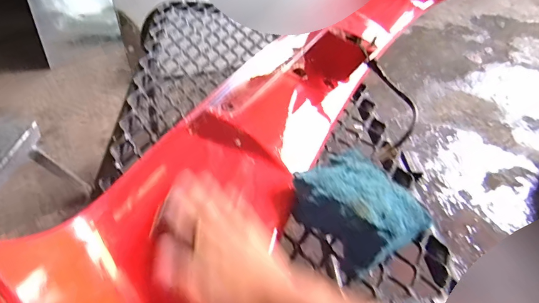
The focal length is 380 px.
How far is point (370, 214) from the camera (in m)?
0.36
